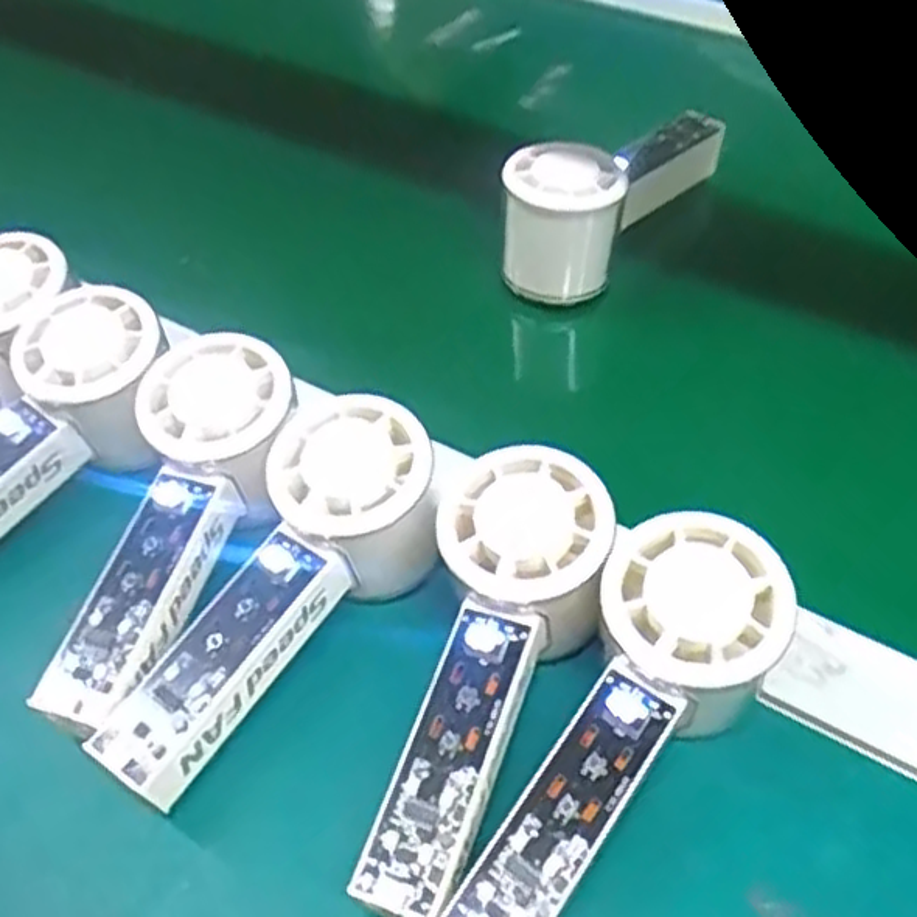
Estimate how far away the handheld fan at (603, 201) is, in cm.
49.4
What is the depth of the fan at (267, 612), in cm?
33.6
